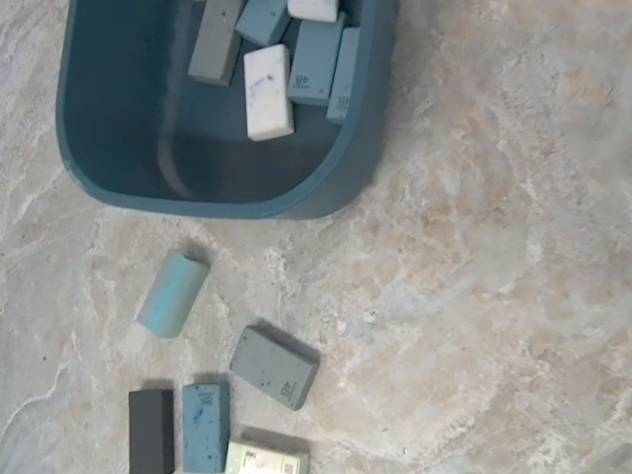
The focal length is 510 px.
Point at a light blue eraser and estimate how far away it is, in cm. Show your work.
Position in the image: (183, 272)
Edge pixels: (154, 333), (190, 258)
Size in the image = sqrt((190 - 154)**2 + (333 - 258)**2) = 83 px
Physical size ~ 4.4 cm
Depth = focal length * physical size / size in the image = 510 * 4.4 / 83 = 27.0 cm
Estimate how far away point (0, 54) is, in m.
0.37
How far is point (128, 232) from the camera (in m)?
0.32
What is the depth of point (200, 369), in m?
0.29
